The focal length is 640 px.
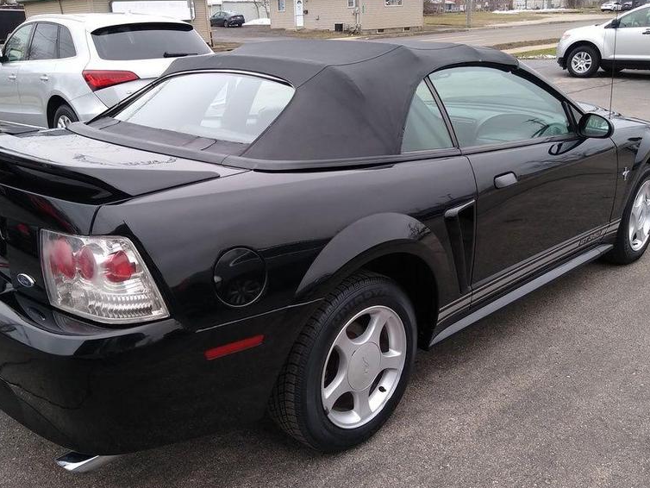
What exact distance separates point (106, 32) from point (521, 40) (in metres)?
23.5

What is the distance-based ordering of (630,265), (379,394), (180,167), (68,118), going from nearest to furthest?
(180,167) < (379,394) < (630,265) < (68,118)

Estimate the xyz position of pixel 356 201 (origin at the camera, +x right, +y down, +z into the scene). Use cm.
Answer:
(11, -16, 234)

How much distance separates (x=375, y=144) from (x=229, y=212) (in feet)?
2.60

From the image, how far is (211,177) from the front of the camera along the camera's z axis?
2151 mm

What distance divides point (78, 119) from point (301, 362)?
5504mm

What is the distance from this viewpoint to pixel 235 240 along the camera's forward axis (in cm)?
200

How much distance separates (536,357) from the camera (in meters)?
3.24

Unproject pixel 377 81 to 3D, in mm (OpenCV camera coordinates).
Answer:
(218, -680, 2678)

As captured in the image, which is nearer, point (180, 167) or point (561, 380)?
point (180, 167)

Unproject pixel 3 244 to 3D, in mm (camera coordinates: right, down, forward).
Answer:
(-1078, 1, 2128)

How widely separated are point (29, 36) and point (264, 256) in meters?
7.16

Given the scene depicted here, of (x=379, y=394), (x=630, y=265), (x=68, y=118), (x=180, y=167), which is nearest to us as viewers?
(x=180, y=167)

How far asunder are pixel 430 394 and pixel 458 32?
41.2 meters

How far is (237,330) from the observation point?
2020 mm

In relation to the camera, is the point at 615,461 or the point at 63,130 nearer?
the point at 615,461

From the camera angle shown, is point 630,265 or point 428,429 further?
point 630,265

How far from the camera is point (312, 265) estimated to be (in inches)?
85.1

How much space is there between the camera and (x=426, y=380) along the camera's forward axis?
3046mm

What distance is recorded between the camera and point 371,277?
242cm

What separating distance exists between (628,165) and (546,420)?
6.47ft

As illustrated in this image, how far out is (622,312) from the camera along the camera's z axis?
372 cm

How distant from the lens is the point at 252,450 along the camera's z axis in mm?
2532
